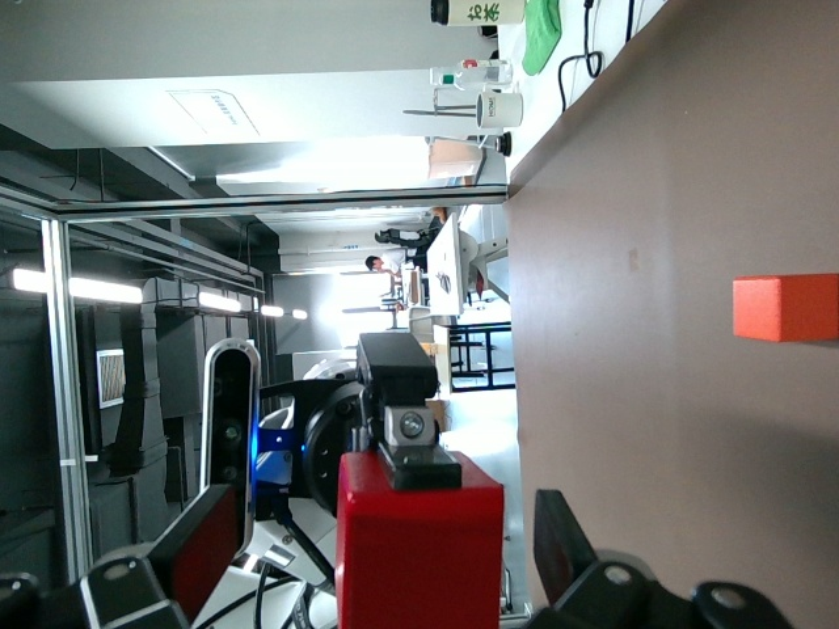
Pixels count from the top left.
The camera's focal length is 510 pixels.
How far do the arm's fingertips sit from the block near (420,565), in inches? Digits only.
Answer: 0.9
